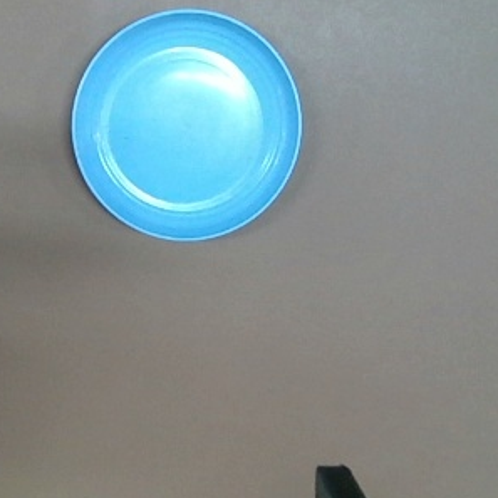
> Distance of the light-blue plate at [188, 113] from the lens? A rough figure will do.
About 57 cm.
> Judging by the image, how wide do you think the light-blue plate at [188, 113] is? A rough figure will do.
My estimate is 20 cm.
